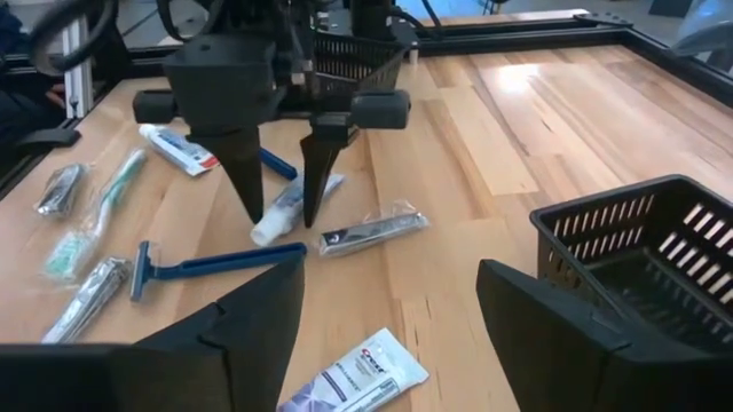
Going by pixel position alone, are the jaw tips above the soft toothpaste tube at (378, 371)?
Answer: Yes.
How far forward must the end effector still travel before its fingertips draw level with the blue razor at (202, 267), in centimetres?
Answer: 12.5 centimetres.
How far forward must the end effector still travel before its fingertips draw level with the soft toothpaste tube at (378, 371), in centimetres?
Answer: 5.4 centimetres.
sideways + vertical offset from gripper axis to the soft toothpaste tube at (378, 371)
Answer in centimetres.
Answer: Left: 0.3 centimetres; down: 9.0 centimetres.
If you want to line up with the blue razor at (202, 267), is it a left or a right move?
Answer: Left.
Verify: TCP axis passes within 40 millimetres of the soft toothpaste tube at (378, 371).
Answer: No.
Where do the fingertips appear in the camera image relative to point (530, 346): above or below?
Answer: Above.
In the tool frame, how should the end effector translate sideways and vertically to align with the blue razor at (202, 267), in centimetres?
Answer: Left: 12.0 centimetres; down: 7.0 centimetres.
